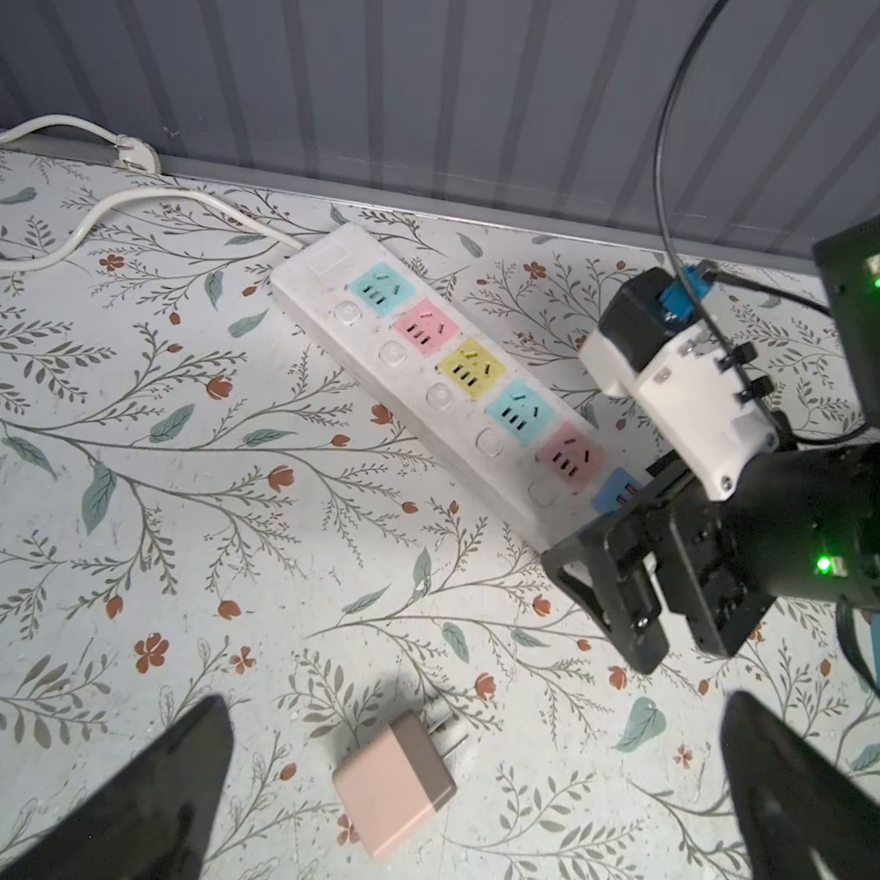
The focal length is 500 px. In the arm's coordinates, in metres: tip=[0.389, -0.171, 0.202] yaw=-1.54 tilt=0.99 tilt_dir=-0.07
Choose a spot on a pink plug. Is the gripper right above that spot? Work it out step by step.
Pink plug: at (394, 785)
Going straight down, the gripper lands at: (419, 735)
Error right in the picture ~ -0.011 m
Error up in the picture ~ -0.018 m
Picture right, in the arm's axes = (cos(yaw), sin(yaw)) = (cos(-1.54), sin(-1.54)) = (0.031, -1.000)
Picture up, in the arm's axes = (-sin(yaw), cos(yaw)) = (1.000, 0.031)
Move = error right * picture right + error up * picture up = -0.011 * (0.031, -1.000) + (-0.018) * (1.000, 0.031) = (-0.018, 0.010) m
Goal = tip + move = (0.389, -0.171) + (-0.018, 0.010) = (0.371, -0.161) m
Length of the move = sqrt((-0.018)**2 + 0.010**2) = 0.021 m
Lined up (within 0.02 m)? 0.021 >= 0.02, so no
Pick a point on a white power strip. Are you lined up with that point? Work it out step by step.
White power strip: at (440, 365)
Going straight down, the gripper lands at: (419, 735)
Error right in the picture ~ 0.003 m
Error up in the picture ~ 0.196 m
Picture right, in the arm's axes = (cos(yaw), sin(yaw)) = (cos(-1.54), sin(-1.54)) = (0.031, -1.000)
Picture up, in the arm's axes = (-sin(yaw), cos(yaw)) = (1.000, 0.031)
Move = error right * picture right + error up * picture up = 0.003 * (0.031, -1.000) + 0.196 * (1.000, 0.031) = (0.196, 0.003) m
Goal = tip + move = (0.389, -0.171) + (0.196, 0.003) = (0.585, -0.168) m
Length of the move = sqrt(0.196**2 + 0.003**2) = 0.196 m
Lined up (within 0.02 m)? 0.196 >= 0.02, so no
